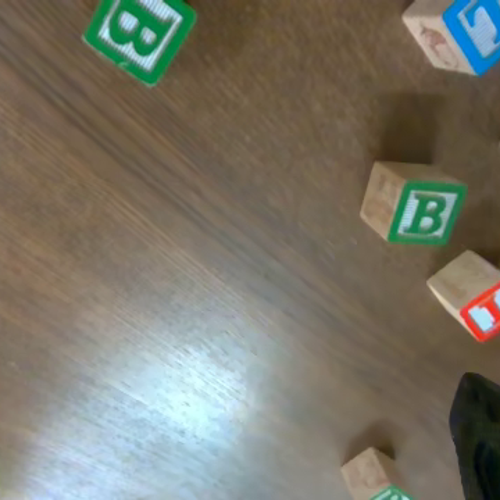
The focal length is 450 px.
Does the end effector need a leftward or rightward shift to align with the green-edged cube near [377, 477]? right
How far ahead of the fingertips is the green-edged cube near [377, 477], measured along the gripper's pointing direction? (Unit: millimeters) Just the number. 136
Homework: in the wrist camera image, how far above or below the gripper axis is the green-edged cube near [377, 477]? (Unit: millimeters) down 201
